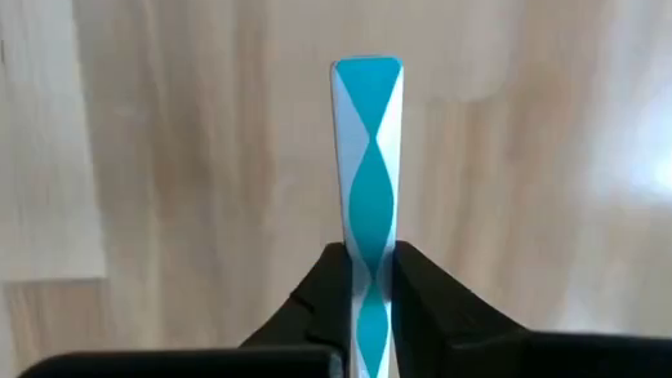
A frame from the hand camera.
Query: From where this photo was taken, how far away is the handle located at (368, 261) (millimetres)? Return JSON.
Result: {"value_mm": 92}
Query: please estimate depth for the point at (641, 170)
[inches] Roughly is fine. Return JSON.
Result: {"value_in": 6}
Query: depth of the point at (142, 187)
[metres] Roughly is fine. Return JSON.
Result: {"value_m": 0.13}
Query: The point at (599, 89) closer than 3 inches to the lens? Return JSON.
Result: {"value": false}
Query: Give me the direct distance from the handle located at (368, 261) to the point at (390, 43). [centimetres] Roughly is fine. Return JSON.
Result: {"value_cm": 7}
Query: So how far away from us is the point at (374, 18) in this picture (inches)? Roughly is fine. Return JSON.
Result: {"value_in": 5}
